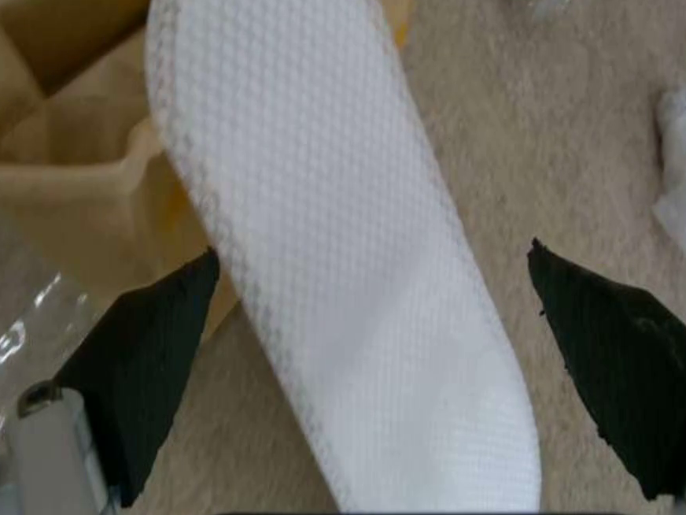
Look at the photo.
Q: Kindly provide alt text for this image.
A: A white, textured, slipper-like item lies between two dark gripper fingers.
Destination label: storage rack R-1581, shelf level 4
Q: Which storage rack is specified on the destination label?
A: The specified storage rack is R-1581.
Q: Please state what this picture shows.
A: The picture shows a long, white, textured item resembling a flat slipper, positioned between two dark gripper fingers above a beige, carpet-like surface.
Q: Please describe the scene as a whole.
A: A long white item with a dimpled texture and a rounded end extends through the middle of the view, between two dark gripper fingers. Beneath it is a beige, carpet-like surface, with tan, paper-like material at the upper left and clear, shiny plastic at the left edge. Part of another whitish item is visible at the right edge.
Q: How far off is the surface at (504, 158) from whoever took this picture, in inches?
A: approx. 10 in
